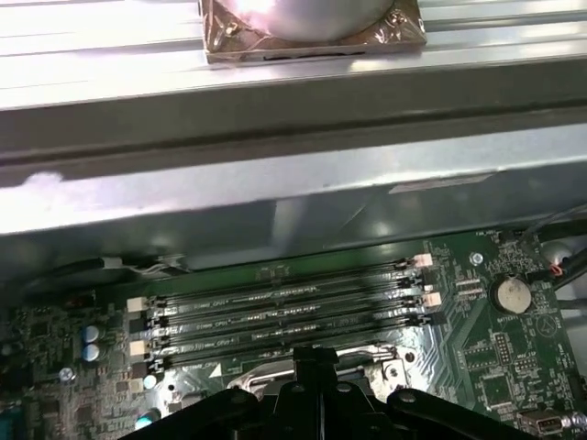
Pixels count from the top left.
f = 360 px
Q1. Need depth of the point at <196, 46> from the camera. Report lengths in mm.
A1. 259 millimetres

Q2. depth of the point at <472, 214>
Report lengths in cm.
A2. 17.1 centimetres

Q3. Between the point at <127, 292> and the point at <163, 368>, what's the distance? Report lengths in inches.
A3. 1.8 inches

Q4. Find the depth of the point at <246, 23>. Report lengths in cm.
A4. 25.5 centimetres

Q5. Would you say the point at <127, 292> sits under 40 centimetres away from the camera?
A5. Yes

